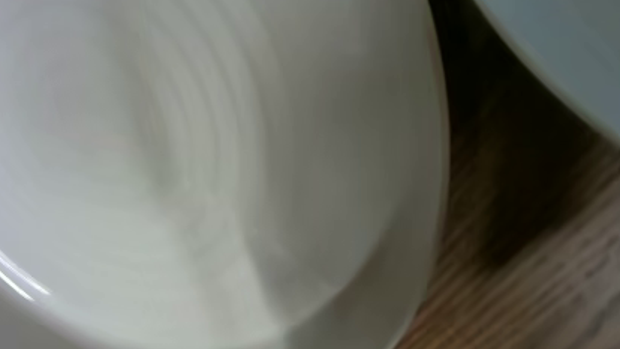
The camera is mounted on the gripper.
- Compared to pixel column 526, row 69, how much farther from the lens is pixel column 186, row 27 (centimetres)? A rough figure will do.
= 2
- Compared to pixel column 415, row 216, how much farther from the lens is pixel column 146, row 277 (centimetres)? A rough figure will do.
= 4
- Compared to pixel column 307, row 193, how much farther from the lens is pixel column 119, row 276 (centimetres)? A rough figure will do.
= 4
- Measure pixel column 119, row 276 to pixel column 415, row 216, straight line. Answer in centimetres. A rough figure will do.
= 10
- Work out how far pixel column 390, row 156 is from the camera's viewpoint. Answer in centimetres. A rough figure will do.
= 11
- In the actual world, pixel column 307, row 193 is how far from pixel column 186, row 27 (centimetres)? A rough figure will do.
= 5
